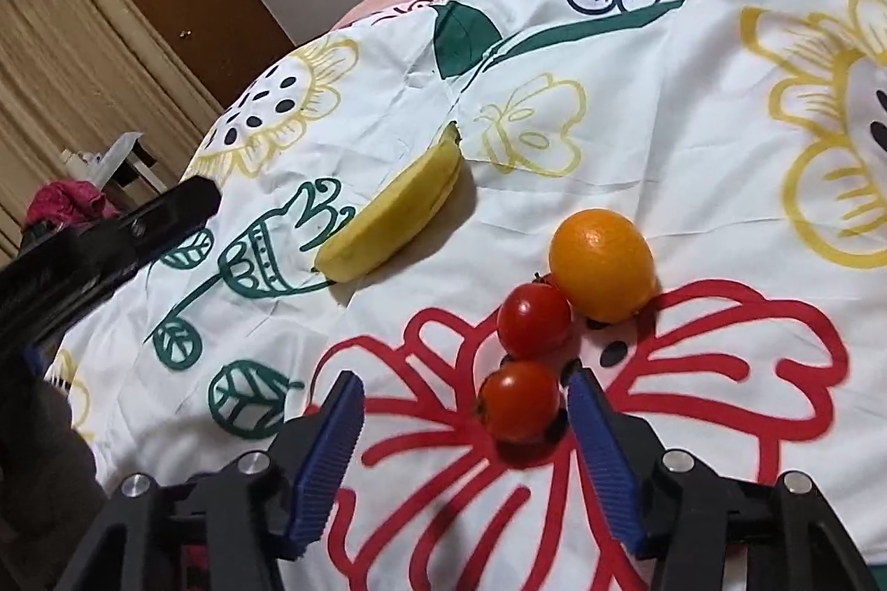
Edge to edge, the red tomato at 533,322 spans 2.9 cm.
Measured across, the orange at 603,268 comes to 3.5 cm.
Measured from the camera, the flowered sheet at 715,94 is 16.4 cm away.
